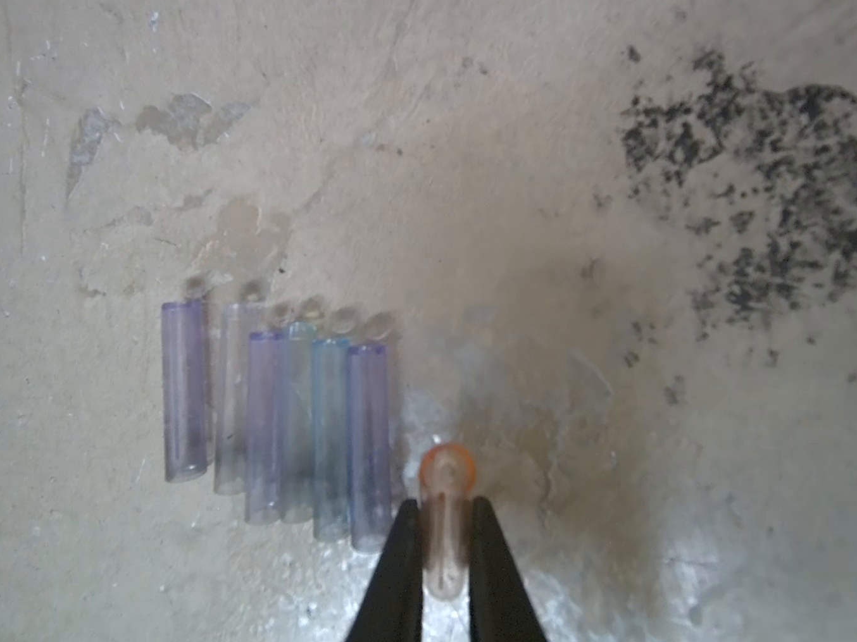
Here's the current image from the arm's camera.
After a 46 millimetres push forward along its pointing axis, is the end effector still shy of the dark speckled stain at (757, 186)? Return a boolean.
false
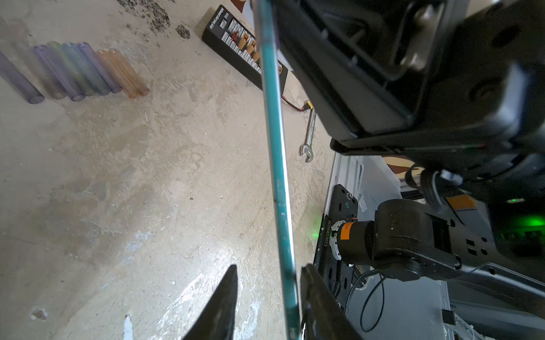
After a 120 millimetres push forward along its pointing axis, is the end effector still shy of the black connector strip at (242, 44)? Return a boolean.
true
